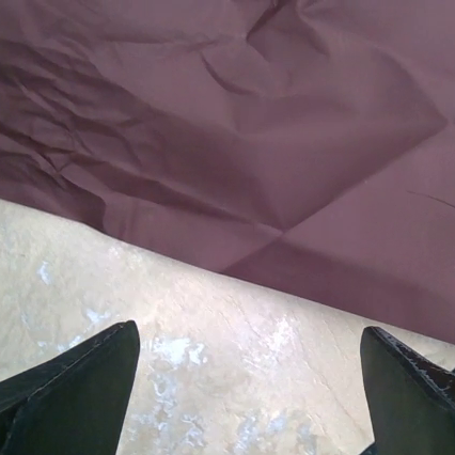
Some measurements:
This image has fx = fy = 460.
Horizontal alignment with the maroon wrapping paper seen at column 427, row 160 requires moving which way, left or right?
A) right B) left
A
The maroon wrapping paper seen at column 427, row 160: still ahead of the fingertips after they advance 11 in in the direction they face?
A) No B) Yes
A
